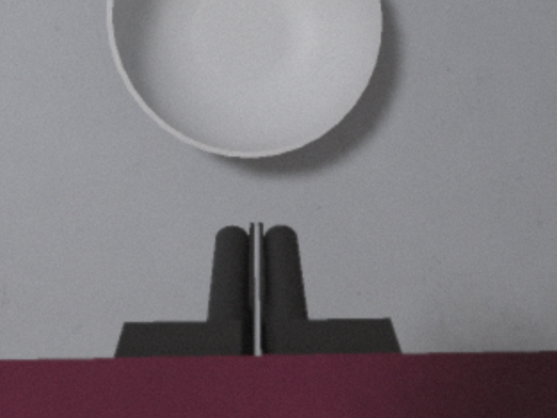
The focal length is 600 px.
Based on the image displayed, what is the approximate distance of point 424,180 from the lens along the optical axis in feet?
1.342

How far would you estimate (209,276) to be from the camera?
0.389 metres

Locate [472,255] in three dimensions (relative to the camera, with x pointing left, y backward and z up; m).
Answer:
(-0.134, -0.422, -0.031)

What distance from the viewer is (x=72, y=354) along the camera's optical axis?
0.379 meters

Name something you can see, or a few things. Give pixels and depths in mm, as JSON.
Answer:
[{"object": "bowl", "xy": [244, 16], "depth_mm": 370}]

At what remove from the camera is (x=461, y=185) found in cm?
41.4

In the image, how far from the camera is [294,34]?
37.7 centimetres

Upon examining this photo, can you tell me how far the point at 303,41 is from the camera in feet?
1.239

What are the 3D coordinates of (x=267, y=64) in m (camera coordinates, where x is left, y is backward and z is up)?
(0.007, -0.376, 0.093)

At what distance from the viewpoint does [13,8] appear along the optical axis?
348 millimetres

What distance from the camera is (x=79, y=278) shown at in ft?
1.228
